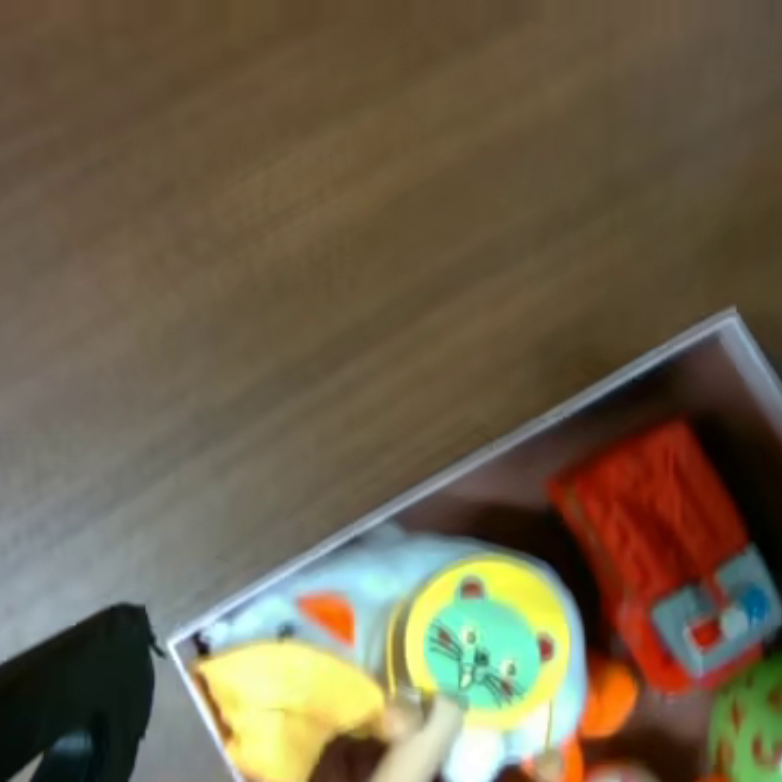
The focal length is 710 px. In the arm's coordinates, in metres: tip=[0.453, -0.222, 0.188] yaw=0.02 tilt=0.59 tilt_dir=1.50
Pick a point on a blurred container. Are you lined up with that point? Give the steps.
Blurred container: at (465, 478)
Spot straight below the gripper: (467, 553)
Gap right in the image ≈ 0.001 m
Gap up in the image ≈ 0.023 m
Image right, in the arm's axes = (cos(yaw), sin(yaw)) = (cos(0.02), sin(0.02)) = (1.000, 0.020)
Image up, in the arm's axes = (-sin(yaw), cos(yaw)) = (-0.020, 1.000)
Move = gap right × image right + gap up × image up = 0.001 × (1.000, 0.020) + 0.023 × (-0.020, 1.000) = (0.001, 0.023) m
New position = tip + move = (0.453, -0.222) + (0.001, 0.023) = (0.454, -0.199) m
Distance to move = √(0.001² + 0.023²) = 0.023 m
Lined up (within 0.02 m)? 0.023 ≥ 0.02, so no
